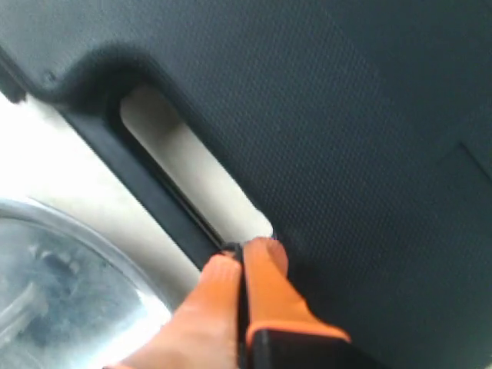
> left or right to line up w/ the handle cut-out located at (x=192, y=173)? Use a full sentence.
Horizontally, the handle cut-out located at (x=192, y=173) is offset from the gripper to the left.
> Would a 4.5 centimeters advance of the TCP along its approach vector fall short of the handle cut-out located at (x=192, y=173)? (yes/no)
Yes.
